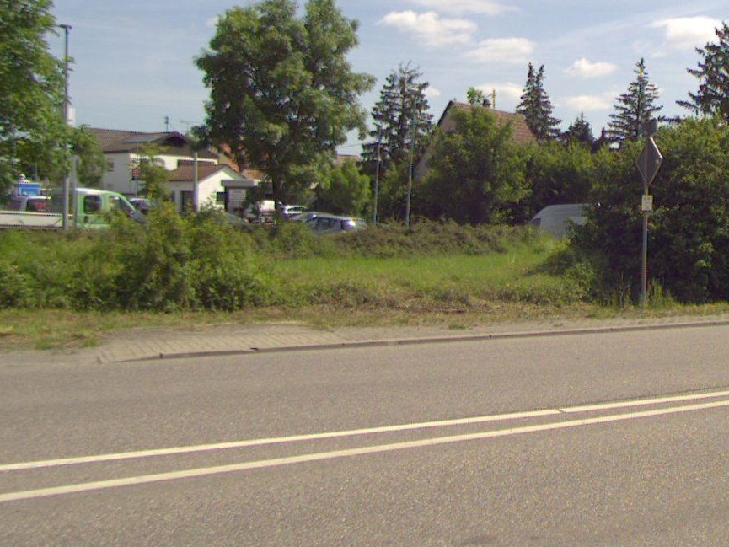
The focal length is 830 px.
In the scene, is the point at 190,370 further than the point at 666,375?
Yes

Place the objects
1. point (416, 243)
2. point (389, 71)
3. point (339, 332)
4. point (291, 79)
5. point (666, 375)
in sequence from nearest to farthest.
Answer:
point (666, 375), point (339, 332), point (291, 79), point (416, 243), point (389, 71)

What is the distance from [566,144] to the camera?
2330 inches

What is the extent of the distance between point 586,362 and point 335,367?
8.42ft

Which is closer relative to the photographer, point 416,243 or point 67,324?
point 67,324

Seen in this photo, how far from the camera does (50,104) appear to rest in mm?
23056

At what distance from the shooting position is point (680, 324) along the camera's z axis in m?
11.5

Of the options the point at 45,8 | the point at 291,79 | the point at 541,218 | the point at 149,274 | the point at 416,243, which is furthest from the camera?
the point at 541,218

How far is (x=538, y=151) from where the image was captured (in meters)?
51.9

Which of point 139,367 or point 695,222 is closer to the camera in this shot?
point 139,367

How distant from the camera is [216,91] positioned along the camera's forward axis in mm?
27013

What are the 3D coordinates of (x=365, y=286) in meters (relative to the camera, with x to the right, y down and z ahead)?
(0.07, 0.25, 16.83)

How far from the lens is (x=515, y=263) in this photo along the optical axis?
75.3 feet

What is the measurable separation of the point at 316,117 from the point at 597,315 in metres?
15.5

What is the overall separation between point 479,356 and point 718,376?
2527 millimetres

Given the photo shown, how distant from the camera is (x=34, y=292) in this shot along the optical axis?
14.5 metres

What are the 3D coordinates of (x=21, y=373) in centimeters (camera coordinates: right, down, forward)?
(-305, 86, 827)

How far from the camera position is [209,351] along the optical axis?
9424 millimetres

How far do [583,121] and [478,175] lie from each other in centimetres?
3500

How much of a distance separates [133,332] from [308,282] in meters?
6.38

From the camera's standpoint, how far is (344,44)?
27.4 m

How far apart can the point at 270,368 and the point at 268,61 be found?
19.8 meters

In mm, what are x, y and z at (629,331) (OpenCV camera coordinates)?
(3632, 778, 11015)
